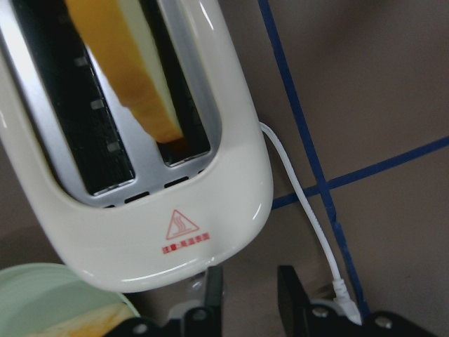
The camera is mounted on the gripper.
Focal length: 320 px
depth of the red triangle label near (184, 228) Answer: Its depth is about 19.0 centimeters.
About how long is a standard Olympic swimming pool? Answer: A standard Olympic swimming pool is 50 metres long.
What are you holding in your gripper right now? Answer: Nothing that can be seen.
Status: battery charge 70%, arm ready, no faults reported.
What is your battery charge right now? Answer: 70%
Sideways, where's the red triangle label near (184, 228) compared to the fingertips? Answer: That's 3.7 centimeters to the left.
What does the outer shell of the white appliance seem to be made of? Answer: It seems to be made of glossy white plastic.
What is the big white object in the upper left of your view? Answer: It is a toaster with two slots.
